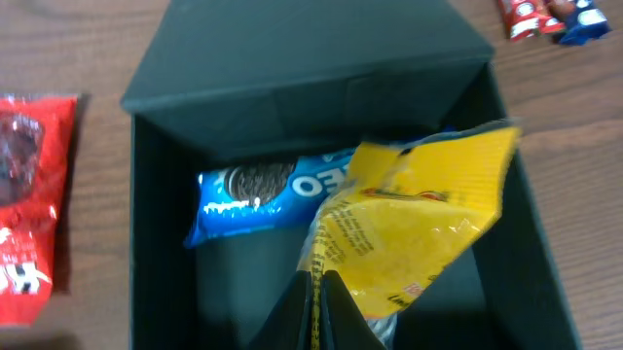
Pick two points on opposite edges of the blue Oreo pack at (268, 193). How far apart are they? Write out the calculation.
True span: about 3.9 cm
Edge pixels: (263, 165), (275, 227)
Span in the image = sqrt((275 - 263)^2 + (227 - 165)^2) = 63 px
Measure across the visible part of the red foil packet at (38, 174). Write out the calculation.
True span: about 15.8 cm
Edge pixels: (38, 96), (38, 313)
Span in the image = 313 - 96 = 217 px
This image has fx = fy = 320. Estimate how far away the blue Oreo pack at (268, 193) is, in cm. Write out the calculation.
Depth = focal length * true span / span in the image = 320 * 3.9 / 63 = 19.8 cm
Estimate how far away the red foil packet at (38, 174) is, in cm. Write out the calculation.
Depth = focal length * true span / span in the image = 320 * 15.8 / 217 = 23.3 cm
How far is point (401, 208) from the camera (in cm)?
9.4
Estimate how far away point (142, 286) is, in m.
0.153
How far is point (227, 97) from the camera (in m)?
0.170
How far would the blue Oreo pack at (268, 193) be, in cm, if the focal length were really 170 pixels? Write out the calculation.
Depth = focal length * true span / span in the image = 170 * 3.9 / 63 = 10.5 cm
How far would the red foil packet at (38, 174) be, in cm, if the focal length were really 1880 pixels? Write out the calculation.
Depth = focal length * true span / span in the image = 1880 * 15.8 / 217 = 136.9 cm
